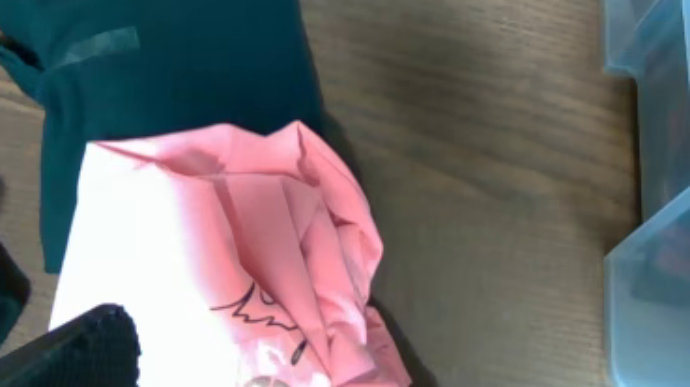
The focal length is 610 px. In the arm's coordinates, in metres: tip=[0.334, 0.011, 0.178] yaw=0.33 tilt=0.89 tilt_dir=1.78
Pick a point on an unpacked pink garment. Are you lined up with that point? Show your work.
Unpacked pink garment: at (225, 240)
Going straight down, the gripper lands at: (352, 369)
Error right in the image: about -0.048 m
Error up in the image: about 0.041 m
Image right, in the arm's axes = (cos(yaw), sin(yaw)) = (cos(0.33), sin(0.33)) = (0.946, 0.324)
Image up, in the arm's axes = (-sin(yaw), cos(yaw)) = (-0.324, 0.946)
Move = error right * image right + error up * image up = -0.048 * (0.946, 0.324) + 0.041 * (-0.324, 0.946) = (-0.059, 0.023) m
Goal = tip + move = (0.334, 0.011) + (-0.059, 0.023) = (0.275, 0.034) m
Distance to move = sqrt((-0.059)^2 + 0.023^2) = 0.063 m
Lined up (within 0.02 m)? 0.063 >= 0.02, so no
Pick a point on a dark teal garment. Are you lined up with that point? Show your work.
Dark teal garment: at (154, 45)
Going straight down, the gripper lands at: (352, 369)
Error right in the image: about -0.097 m
Error up in the image: about 0.136 m
Image right, in the arm's axes = (cos(yaw), sin(yaw)) = (cos(0.33), sin(0.33)) = (0.946, 0.324)
Image up, in the arm's axes = (-sin(yaw), cos(yaw)) = (-0.324, 0.946)
Move = error right * image right + error up * image up = -0.097 * (0.946, 0.324) + 0.136 * (-0.324, 0.946) = (-0.136, 0.097) m
Goal = tip + move = (0.334, 0.011) + (-0.136, 0.097) = (0.198, 0.108) m
Distance to move = sqrt((-0.136)^2 + 0.097^2) = 0.167 m
Lined up (within 0.02 m)? 0.167 >= 0.02, so no
